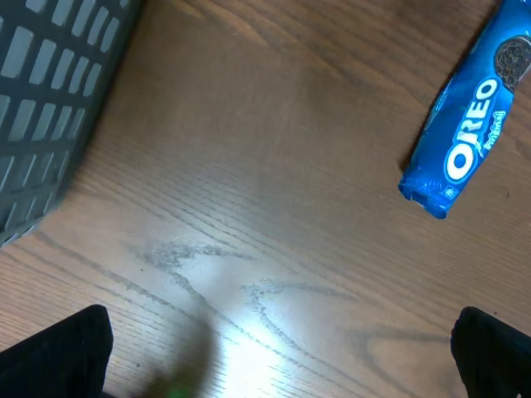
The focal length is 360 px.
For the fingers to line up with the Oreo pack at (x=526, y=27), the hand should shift 20 centimeters right.
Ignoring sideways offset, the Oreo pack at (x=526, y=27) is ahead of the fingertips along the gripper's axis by 25 centimeters.
